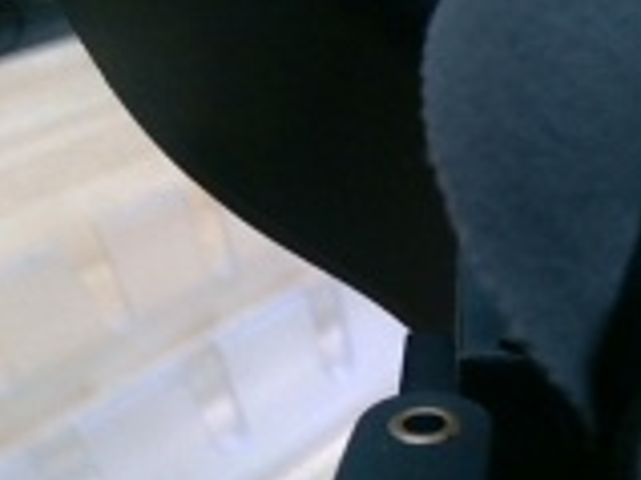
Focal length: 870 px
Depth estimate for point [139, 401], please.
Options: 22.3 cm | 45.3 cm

22.3 cm

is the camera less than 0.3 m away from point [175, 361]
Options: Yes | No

Yes

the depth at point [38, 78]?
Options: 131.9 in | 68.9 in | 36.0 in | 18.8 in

18.8 in

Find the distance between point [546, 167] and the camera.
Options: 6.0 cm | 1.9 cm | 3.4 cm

6.0 cm

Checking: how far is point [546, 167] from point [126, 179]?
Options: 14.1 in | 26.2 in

14.1 in

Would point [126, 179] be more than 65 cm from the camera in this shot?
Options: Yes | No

No

